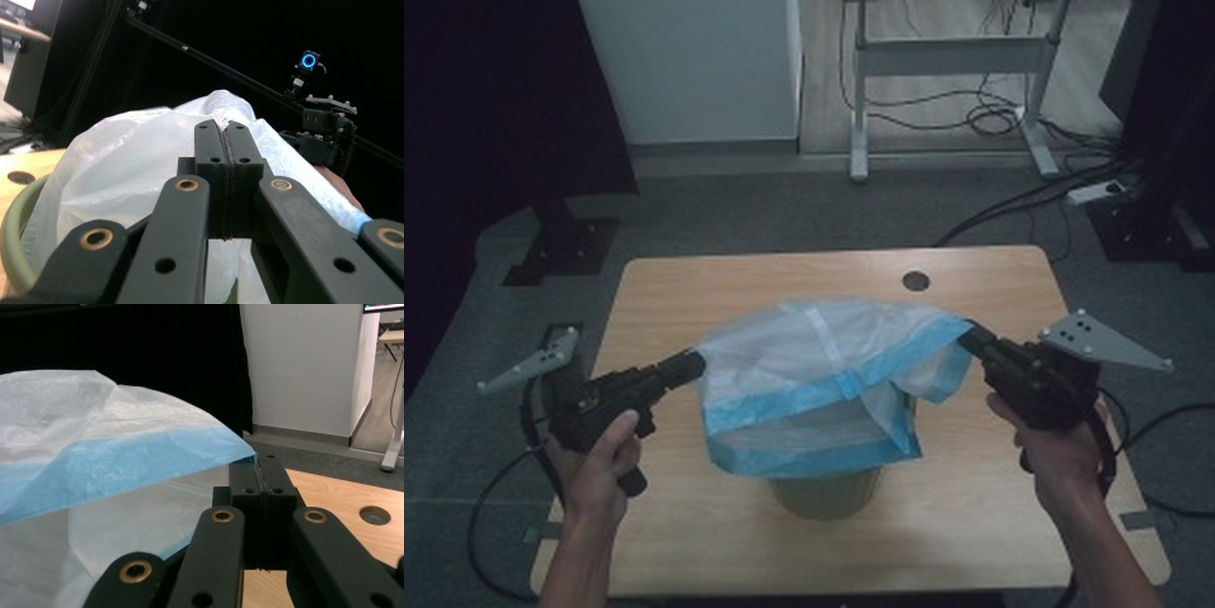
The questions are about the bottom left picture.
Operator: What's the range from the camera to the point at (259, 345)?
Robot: 1.83 metres
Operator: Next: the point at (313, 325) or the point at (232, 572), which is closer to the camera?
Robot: the point at (232, 572)
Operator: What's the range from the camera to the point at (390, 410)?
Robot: 2.08 metres
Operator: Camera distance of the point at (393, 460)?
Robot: 1.49 metres
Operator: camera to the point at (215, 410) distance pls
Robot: 1.73 metres
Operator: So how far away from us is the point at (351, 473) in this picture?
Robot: 1.55 metres
